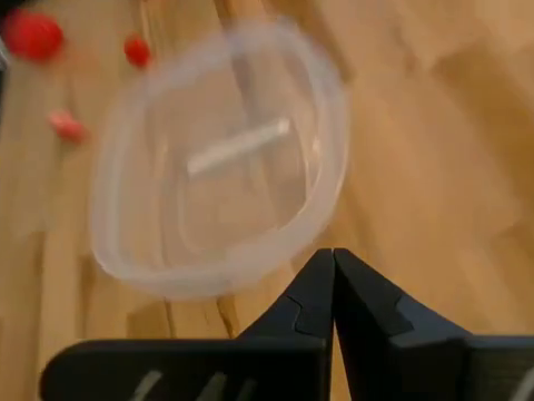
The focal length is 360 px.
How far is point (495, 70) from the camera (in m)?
0.21
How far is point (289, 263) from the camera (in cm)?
21.4
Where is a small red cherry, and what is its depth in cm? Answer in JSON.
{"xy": [137, 51], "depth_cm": 34.2}
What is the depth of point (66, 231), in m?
0.30
